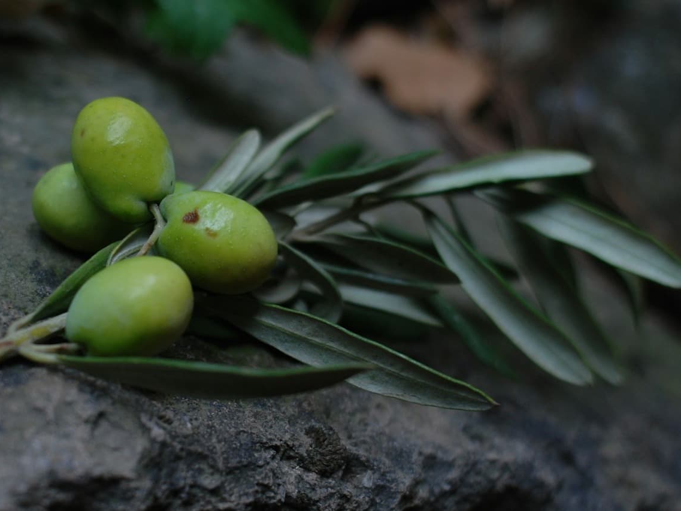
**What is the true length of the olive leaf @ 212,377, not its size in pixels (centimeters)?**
4.9

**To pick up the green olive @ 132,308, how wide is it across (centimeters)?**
1.5

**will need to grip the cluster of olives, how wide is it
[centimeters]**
4.1

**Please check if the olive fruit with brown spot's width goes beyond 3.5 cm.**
No

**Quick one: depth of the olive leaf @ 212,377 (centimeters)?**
14.7

